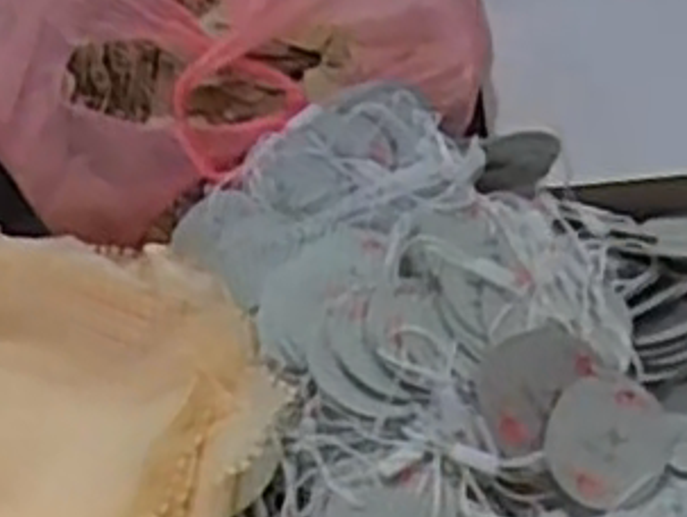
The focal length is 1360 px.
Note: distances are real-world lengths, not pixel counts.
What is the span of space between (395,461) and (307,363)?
56 mm

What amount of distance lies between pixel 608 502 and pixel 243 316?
174mm

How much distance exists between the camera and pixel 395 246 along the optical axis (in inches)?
24.11

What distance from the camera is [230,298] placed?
24.44 inches

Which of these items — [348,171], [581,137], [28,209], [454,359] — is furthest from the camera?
[581,137]

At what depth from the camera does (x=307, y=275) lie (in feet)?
1.998

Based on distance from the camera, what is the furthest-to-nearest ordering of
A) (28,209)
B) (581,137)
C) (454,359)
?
(581,137) → (28,209) → (454,359)

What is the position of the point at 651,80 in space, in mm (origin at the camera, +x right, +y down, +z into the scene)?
(218, -126, 982)

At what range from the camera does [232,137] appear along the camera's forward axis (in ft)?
2.219

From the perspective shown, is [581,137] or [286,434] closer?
[286,434]

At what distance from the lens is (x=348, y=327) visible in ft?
1.900

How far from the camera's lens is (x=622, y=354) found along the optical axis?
1.903 ft

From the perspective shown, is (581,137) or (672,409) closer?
(672,409)

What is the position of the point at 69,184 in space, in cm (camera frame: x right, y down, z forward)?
(-14.0, -3.8, 69.0)

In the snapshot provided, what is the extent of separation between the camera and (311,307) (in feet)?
1.947

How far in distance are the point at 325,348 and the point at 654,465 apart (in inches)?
5.57

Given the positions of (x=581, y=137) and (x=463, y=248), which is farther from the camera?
(x=581, y=137)

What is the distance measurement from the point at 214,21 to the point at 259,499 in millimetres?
259

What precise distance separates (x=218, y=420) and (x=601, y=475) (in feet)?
0.527

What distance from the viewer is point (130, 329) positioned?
0.626 metres

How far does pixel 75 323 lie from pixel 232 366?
0.089 meters

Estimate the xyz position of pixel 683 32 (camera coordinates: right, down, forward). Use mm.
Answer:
(227, -151, 929)

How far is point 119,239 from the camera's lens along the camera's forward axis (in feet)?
2.253
